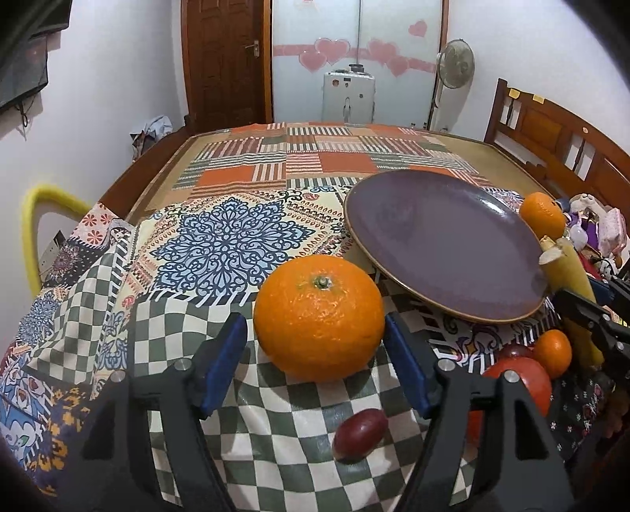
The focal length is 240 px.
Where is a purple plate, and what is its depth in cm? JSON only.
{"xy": [449, 242], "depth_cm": 18.3}
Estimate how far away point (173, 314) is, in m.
0.128
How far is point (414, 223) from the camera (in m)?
0.200
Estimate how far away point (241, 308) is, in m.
0.148
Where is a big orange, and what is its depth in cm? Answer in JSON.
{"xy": [318, 310], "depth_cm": 9.2}
